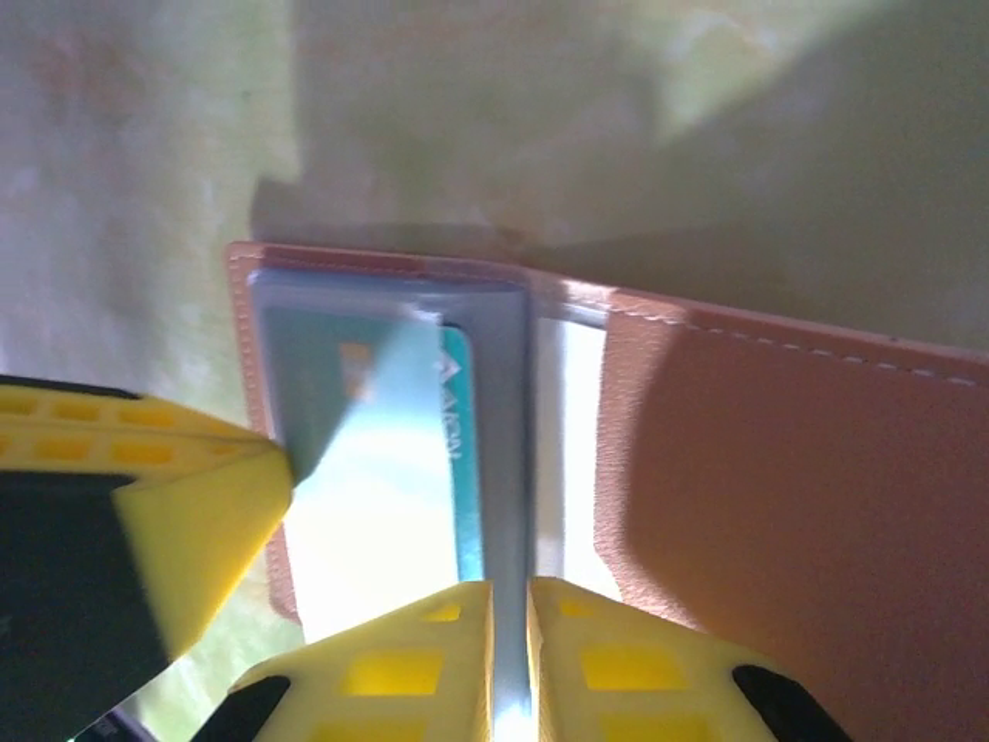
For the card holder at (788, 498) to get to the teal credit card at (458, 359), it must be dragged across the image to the left.
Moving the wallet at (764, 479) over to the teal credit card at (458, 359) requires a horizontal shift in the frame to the left.
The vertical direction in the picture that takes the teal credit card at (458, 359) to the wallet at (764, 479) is down.
